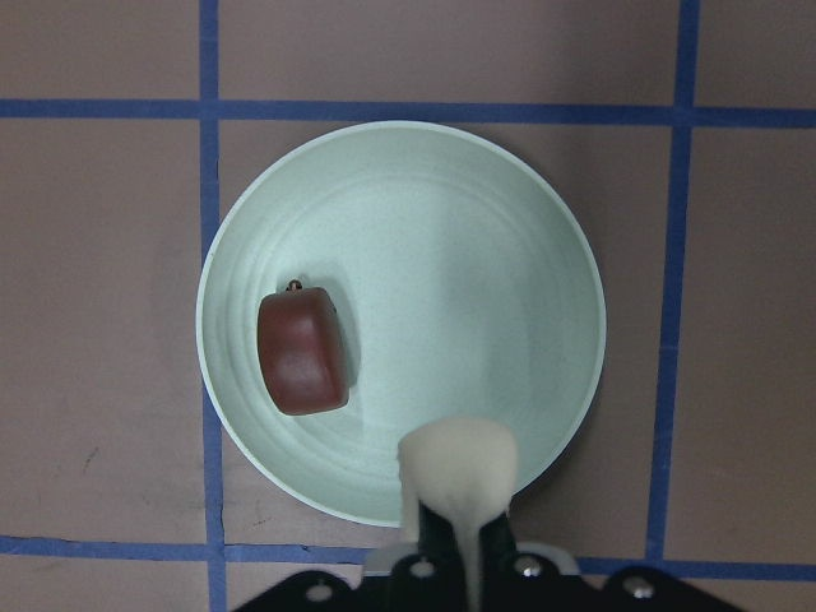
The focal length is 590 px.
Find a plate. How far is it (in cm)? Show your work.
Location: (451, 260)
Edge pixels: (203, 377), (594, 260)
Size in the image = √((594 − 203)² + (377 − 260)²) = 408 px
Real size ≈ 19.7 cm
Depth = focal length × real size / size in the image = 590 × 19.7 / 408 = 28.5 cm
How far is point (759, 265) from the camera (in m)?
0.300
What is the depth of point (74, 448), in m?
0.324
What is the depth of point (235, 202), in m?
0.306
